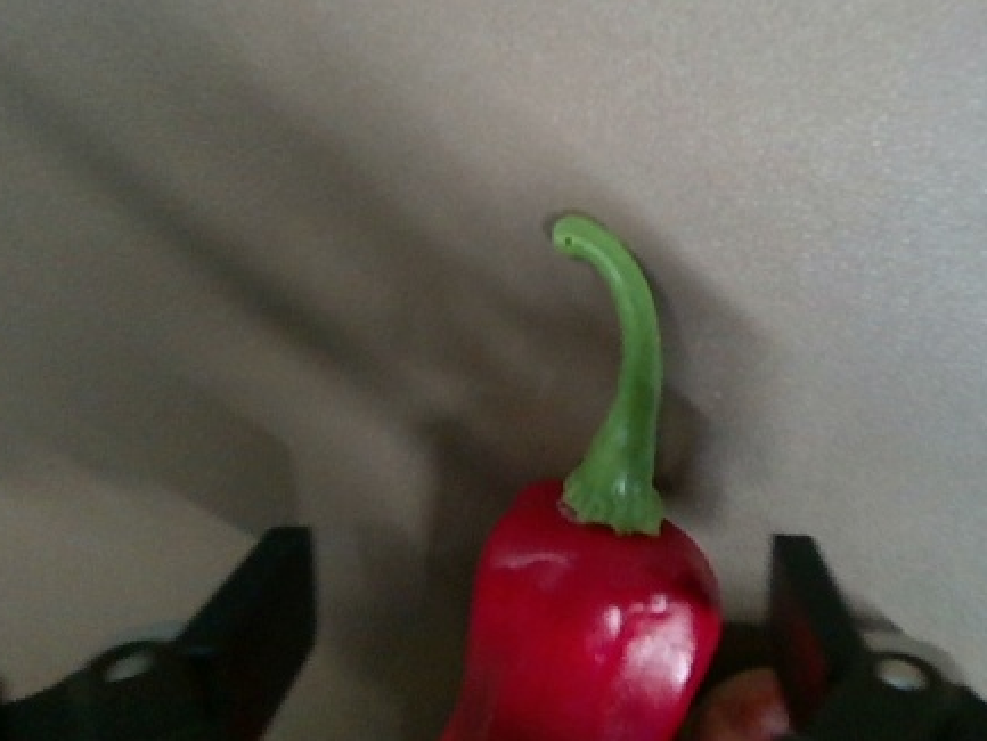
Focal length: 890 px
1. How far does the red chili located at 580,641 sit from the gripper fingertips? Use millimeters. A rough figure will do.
32 mm
